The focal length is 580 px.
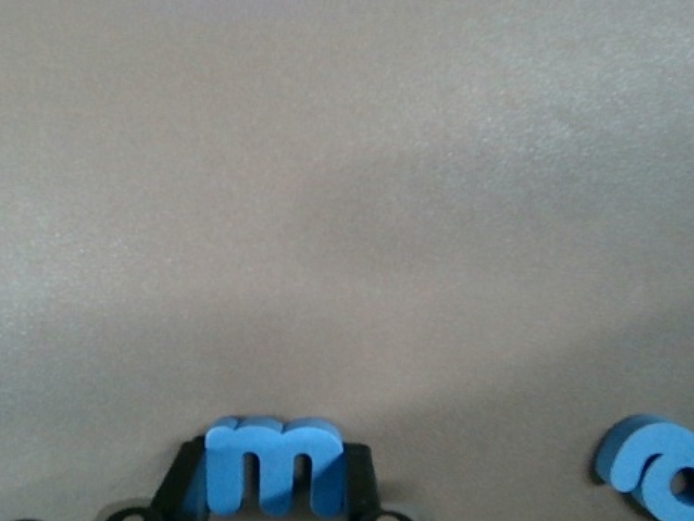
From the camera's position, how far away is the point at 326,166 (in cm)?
15.4

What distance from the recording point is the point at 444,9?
0.508 feet

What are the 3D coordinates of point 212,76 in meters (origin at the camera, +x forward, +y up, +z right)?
(0.151, 0.048, -0.036)

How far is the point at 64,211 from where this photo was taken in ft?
0.49

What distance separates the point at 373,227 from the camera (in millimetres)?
155

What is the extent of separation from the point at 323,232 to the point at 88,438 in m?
0.09

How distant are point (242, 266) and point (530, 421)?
3.48 inches

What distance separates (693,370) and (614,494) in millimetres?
40

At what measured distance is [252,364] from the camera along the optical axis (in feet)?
0.50

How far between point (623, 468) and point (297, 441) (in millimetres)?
85

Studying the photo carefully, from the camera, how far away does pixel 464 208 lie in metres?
0.16

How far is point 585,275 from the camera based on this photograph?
159mm

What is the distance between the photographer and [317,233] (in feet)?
0.51

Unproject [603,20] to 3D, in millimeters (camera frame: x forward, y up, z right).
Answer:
(158, 63, 67)

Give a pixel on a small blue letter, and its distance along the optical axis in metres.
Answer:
(272, 465), 0.145 metres
